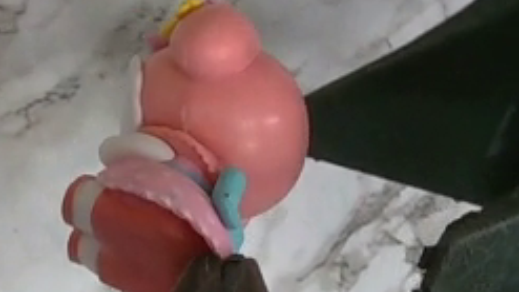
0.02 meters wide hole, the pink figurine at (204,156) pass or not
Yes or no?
no
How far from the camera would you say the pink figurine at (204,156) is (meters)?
0.154 meters
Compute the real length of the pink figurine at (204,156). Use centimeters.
5.3 centimeters
